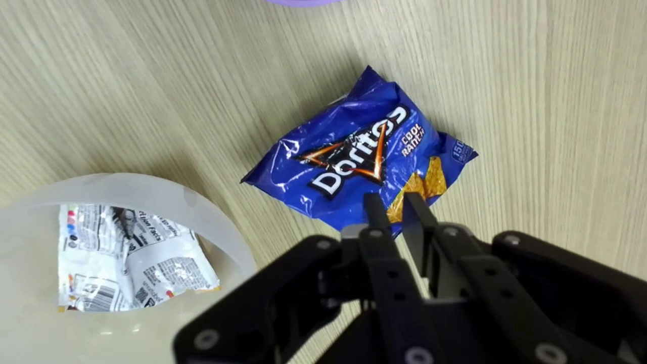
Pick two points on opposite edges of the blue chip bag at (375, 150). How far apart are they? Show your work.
True size ~ 10.3 cm
Edge pixels: (313, 218), (416, 107)
Size in pixels = sqrt((416 - 313)**2 + (218 - 107)**2) = 151 px
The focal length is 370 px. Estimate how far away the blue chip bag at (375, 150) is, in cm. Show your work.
Depth = focal length * true size / size in pixels = 370 * 10.3 / 151 = 25.2 cm
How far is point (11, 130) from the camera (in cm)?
26.9
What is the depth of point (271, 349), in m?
0.087
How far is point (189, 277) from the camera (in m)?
0.329
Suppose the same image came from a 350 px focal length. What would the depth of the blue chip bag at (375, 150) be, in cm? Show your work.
Depth = focal length * true size / size in pixels = 350 * 10.3 / 151 = 23.9 cm
